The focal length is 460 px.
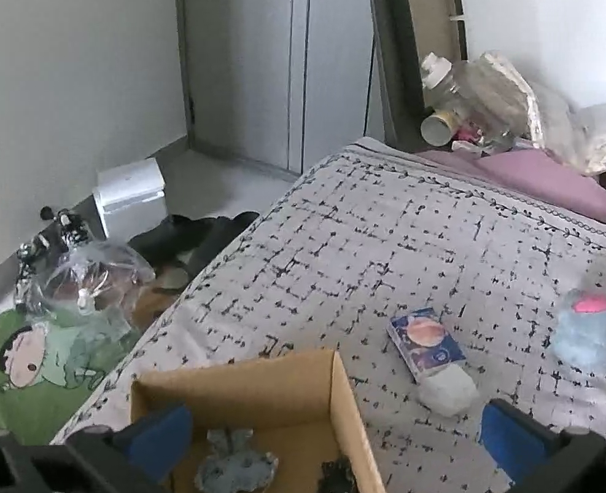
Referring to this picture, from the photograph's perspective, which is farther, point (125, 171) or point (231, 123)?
point (231, 123)

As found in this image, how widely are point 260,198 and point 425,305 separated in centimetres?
104.6

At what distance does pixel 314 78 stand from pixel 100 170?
733 millimetres

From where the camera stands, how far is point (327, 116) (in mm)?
1356

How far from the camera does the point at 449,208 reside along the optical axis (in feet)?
1.973

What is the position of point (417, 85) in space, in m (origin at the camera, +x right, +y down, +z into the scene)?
(0.206, -0.301, 0.792)

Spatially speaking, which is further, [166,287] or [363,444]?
[166,287]

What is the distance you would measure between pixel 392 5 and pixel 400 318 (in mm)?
575

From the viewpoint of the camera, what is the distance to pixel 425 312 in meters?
0.450

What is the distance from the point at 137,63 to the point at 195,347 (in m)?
1.239

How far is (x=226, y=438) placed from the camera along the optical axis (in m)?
0.349

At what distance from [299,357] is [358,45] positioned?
107.5cm

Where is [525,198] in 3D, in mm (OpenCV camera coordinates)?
(327, -77, 620)

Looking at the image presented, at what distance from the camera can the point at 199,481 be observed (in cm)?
31.2

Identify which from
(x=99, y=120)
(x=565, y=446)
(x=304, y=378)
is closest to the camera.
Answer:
(x=565, y=446)

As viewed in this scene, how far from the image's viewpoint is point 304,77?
1322 mm

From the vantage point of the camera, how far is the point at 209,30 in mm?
1396

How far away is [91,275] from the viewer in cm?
110.5

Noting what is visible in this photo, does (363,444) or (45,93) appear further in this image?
(45,93)

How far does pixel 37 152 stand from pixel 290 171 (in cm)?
82.9

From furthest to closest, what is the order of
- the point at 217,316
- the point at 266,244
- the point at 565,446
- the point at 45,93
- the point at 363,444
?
the point at 45,93
the point at 266,244
the point at 217,316
the point at 363,444
the point at 565,446

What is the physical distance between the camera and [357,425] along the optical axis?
27.4cm

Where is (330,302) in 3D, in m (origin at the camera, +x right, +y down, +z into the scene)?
(0.029, 0.060, 0.485)
